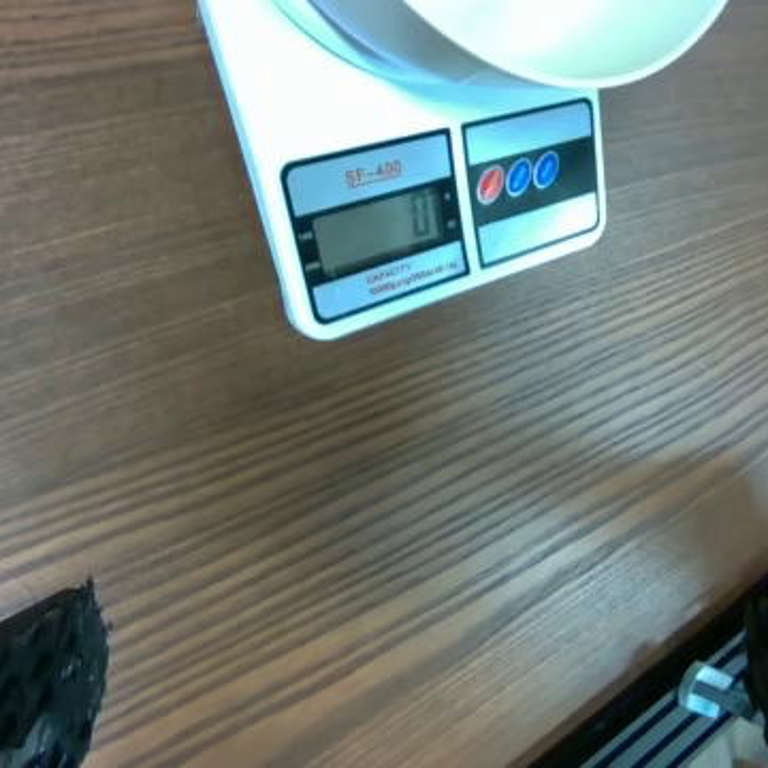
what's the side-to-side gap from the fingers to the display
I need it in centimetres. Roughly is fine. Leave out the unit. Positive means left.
2
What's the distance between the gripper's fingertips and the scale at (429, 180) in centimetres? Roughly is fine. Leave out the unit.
19
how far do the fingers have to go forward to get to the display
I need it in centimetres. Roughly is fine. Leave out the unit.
18
